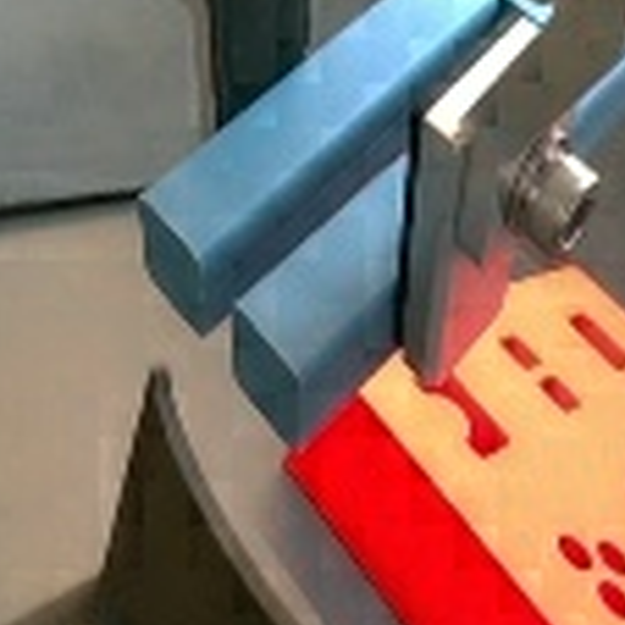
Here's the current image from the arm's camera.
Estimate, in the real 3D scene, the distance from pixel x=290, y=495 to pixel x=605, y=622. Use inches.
They're about 5.3 inches apart.
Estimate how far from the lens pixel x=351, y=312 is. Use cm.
12.7 centimeters.
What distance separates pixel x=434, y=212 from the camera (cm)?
11.6 centimeters, roughly.
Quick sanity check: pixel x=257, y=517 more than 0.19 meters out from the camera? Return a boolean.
true
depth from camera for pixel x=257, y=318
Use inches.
5.0 inches, roughly.
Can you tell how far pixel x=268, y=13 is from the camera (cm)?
Pixel x=268, y=13 sits about 14.3 centimeters away.
